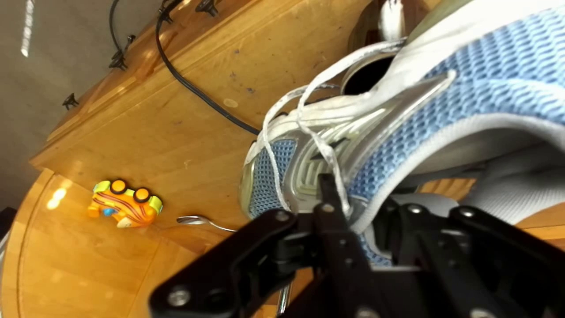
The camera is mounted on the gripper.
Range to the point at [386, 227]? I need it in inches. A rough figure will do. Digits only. 5
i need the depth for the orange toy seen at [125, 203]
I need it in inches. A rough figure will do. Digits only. 23
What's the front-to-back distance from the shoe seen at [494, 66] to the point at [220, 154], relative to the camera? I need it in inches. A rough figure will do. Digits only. 14
